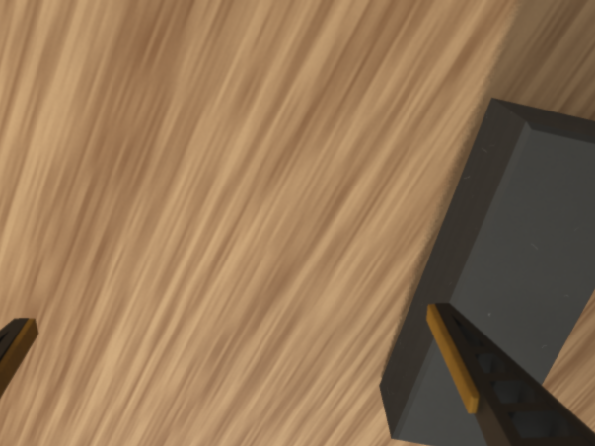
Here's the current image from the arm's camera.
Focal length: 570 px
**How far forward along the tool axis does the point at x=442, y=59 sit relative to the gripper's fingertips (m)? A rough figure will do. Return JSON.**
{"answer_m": 0.04}

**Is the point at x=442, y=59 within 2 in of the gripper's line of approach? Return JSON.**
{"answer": false}

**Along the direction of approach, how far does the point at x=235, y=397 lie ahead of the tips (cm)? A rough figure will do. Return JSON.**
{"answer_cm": 4}

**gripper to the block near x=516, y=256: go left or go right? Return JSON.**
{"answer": "right"}

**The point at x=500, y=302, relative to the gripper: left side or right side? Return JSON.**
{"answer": "right"}

